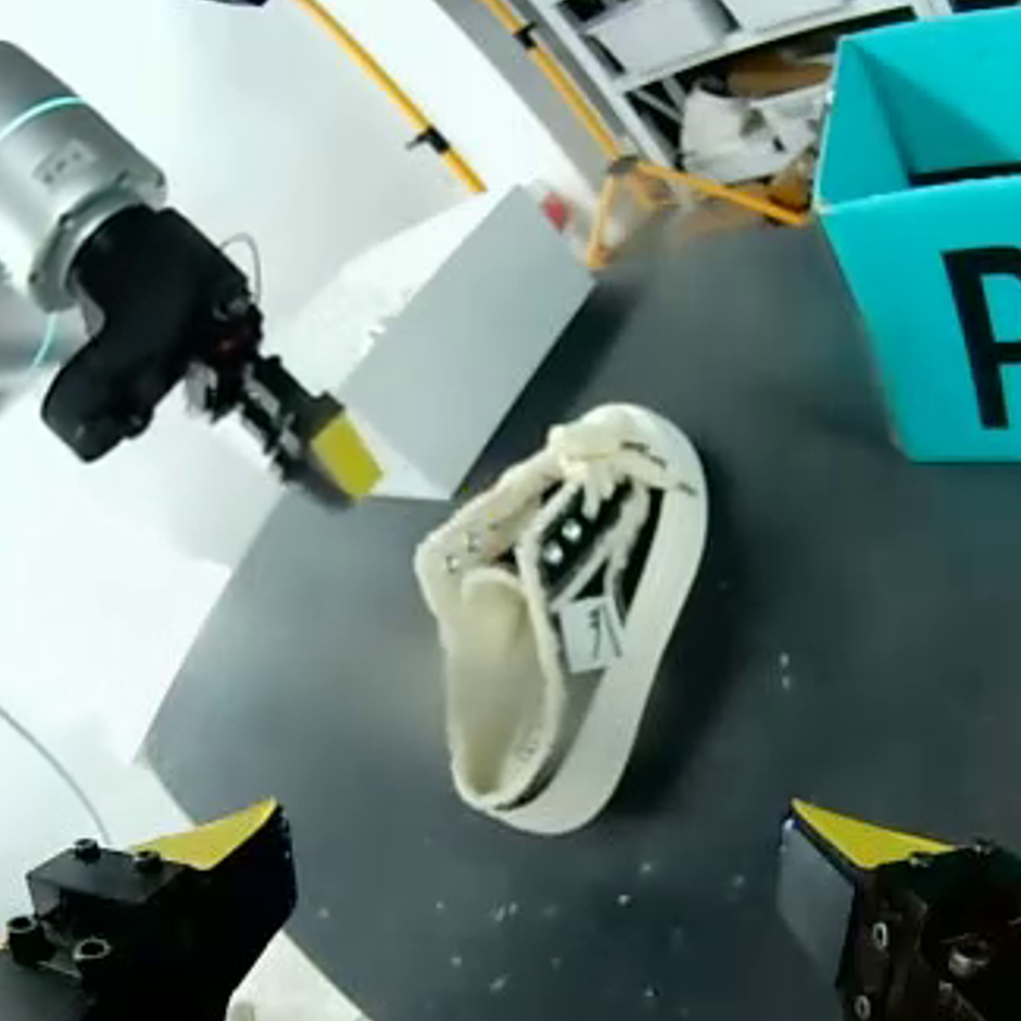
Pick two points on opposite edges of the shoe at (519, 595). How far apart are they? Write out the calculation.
Real size ≈ 13.9 cm
Edges: (416, 559), (668, 649)
Size in the image = √((668 − 416)² + (649 − 559)²) = 268 px
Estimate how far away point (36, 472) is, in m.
1.24
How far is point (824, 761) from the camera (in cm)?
26.2
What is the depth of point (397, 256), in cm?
74.5
